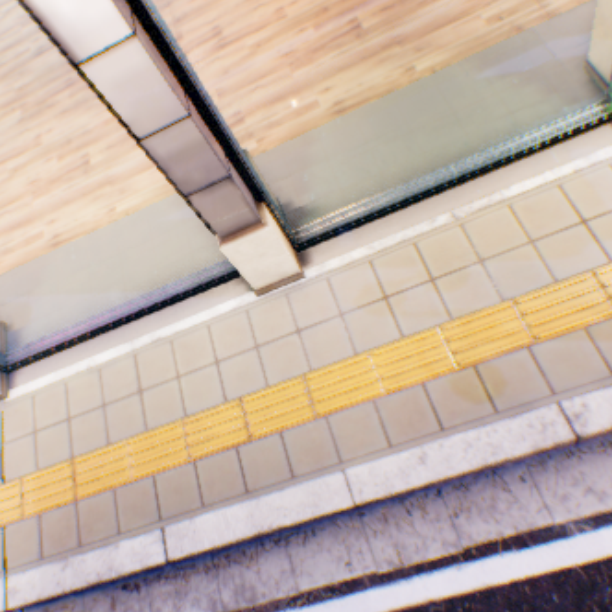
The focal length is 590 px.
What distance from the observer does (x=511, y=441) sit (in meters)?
3.90

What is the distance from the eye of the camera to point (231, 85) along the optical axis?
226 inches

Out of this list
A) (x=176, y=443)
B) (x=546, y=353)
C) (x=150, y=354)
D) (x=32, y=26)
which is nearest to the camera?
(x=546, y=353)

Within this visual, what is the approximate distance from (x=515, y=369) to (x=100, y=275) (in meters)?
3.51

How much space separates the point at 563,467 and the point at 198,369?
2.53 meters

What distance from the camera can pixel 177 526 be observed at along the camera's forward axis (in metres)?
4.21

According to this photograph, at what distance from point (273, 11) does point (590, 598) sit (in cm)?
553

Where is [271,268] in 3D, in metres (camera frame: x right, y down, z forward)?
(-0.28, -0.29, 4.44)

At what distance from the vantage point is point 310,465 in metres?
4.14

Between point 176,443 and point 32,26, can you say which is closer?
point 176,443

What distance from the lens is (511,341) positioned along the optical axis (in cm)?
412

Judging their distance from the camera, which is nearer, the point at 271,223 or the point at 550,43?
the point at 271,223

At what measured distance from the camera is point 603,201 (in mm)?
4323

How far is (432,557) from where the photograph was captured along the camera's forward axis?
3957mm

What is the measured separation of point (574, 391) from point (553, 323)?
45 centimetres

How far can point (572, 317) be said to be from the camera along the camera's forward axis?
13.4ft

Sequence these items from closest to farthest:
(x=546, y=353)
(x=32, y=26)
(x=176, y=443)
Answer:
(x=546, y=353)
(x=176, y=443)
(x=32, y=26)

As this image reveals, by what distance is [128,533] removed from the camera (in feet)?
14.0

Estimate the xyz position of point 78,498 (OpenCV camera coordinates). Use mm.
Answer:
(-1797, 1501, 4478)

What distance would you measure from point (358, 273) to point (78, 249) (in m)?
2.76

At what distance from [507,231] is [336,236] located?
122cm

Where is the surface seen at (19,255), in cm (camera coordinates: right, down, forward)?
(-296, -52, 567)

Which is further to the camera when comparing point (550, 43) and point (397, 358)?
point (550, 43)
